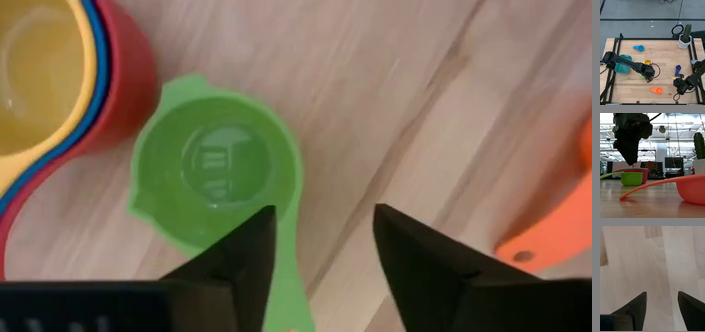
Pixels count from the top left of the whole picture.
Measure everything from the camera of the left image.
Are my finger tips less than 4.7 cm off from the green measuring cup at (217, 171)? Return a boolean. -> false
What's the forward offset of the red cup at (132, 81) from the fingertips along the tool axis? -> ~2.8 cm
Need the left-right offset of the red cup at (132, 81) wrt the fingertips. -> left: 7.7 cm
